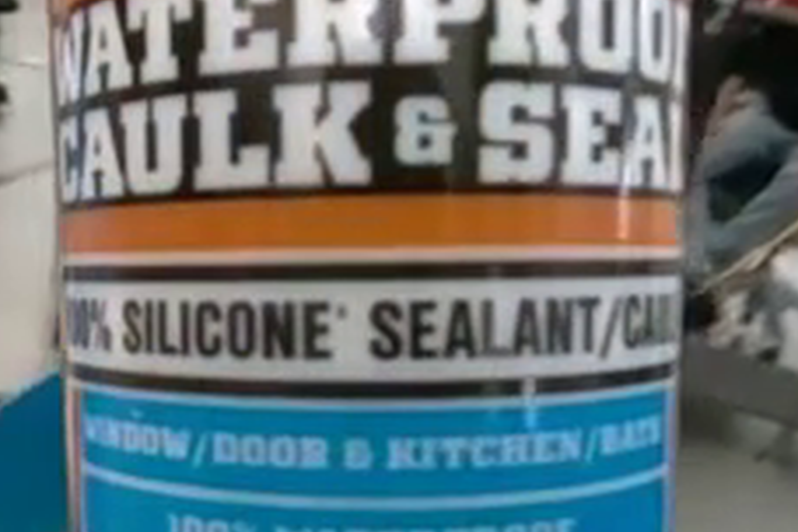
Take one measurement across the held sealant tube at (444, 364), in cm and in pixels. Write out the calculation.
True size ≈ 4.1 cm
Opposite edges: (64, 364), (677, 364)
Apparent size = 677 - 64 = 613 px
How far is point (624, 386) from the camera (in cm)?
7.1
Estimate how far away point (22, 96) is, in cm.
459.0
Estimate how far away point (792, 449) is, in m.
2.73
